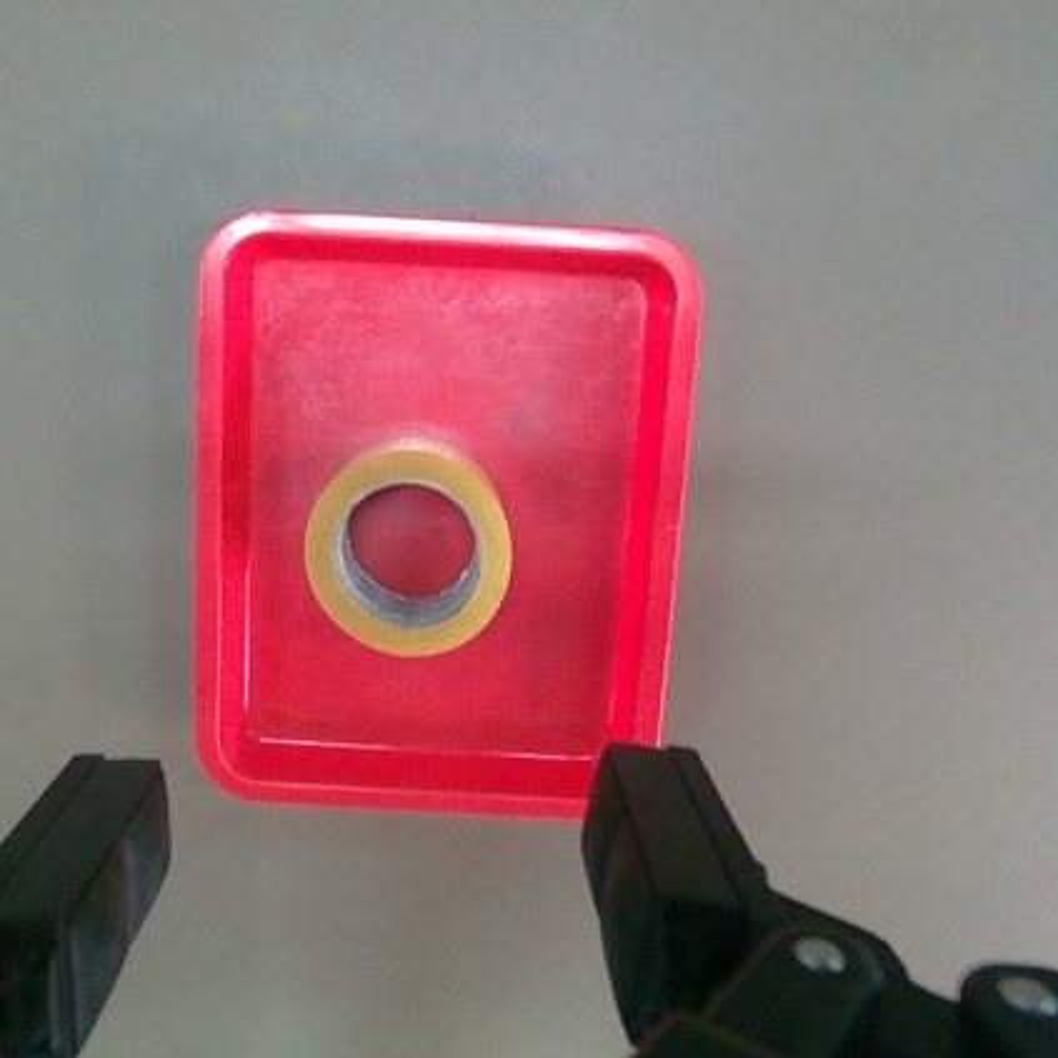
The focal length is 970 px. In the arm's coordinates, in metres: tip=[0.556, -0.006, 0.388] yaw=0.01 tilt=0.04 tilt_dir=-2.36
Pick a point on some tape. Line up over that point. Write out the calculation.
Tape: pixel (408, 549)
Where the gripper would land: (438, 483)
Offset right in the picture ≈ -0.019 m
Offset up in the picture ≈ -0.046 m
Picture right, in the arm's axes = (cos(yaw), sin(yaw)) = (cos(0.01), sin(0.01)) = (1.000, 0.010)
Picture up, in the arm's axes = (-sin(yaw), cos(yaw)) = (-0.010, 1.000)
Move = offset right × picture right + offset up × picture up = -0.019 × (1.000, 0.010) + (-0.046) × (-0.010, 1.000) = (-0.019, -0.046) m
New position = tip + move = (0.556, -0.006) + (-0.019, -0.046) = (0.537, -0.052) m
Length of the move = √((-0.019)² + (-0.046)²) = 0.050 m
Lined up before the move (within 0.02 m)? 0.050 ≥ 0.02, so no
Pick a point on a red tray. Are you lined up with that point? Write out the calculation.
Red tray: pixel (218, 511)
Where the gripper would land: (438, 483)
Offset right in the picture ≈ -0.122 m
Offset up in the picture ≈ -0.018 m
Picture right, in the arm's axes = (cos(yaw), sin(yaw)) = (cos(0.01), sin(0.01)) = (1.000, 0.010)
Picture up, in the arm's axes = (-sin(yaw), cos(yaw)) = (-0.010, 1.000)
Move = offset right × picture right + offset up × picture up = -0.122 × (1.000, 0.010) + (-0.018) × (-0.010, 1.000) = (-0.122, -0.019) m
New position = tip + move = (0.556, -0.006) + (-0.122, -0.019) = (0.434, -0.025) m
Length of the move = √((-0.122)² + (-0.019)²) = 0.123 m
Lined up (within 0.02 m)? 0.123 ≥ 0.02, so no
